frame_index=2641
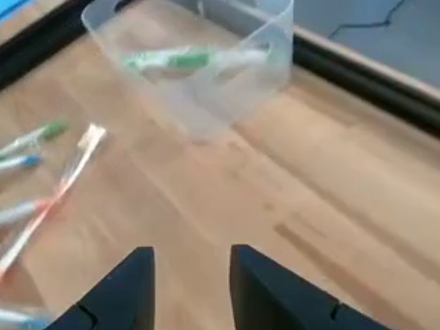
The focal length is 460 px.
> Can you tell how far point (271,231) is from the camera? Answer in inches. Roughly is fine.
That's 14 inches.
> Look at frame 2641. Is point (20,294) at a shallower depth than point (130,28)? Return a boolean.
True
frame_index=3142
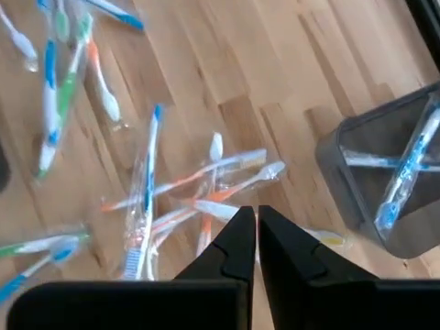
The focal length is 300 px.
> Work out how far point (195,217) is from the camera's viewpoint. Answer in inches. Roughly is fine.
Depth: 13 inches.
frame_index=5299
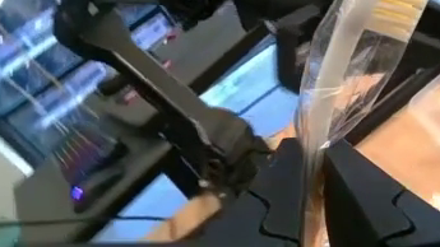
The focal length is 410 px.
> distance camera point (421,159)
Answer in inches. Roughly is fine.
21 inches, roughly.
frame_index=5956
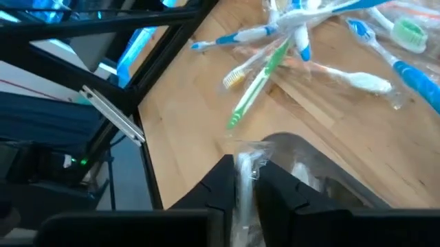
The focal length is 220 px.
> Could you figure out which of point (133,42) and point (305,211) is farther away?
Point (133,42) sits farther back.
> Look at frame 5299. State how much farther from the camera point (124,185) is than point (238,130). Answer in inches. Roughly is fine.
My estimate is 12 inches.
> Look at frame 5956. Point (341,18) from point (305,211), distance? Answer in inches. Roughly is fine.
Somewhere around 9 inches.
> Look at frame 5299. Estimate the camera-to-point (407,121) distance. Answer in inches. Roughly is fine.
Approximately 24 inches.
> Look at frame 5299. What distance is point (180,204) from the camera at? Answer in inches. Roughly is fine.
Depth: 33 inches.
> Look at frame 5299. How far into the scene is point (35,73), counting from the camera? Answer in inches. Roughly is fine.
About 140 inches from the camera.
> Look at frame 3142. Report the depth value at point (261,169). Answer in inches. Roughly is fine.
Roughly 13 inches from the viewpoint.
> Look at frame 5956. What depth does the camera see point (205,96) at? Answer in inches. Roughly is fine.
It's about 13 inches away.
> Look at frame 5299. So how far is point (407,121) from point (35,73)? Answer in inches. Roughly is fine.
That's roughly 137 inches.
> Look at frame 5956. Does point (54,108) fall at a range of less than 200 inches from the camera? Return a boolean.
True
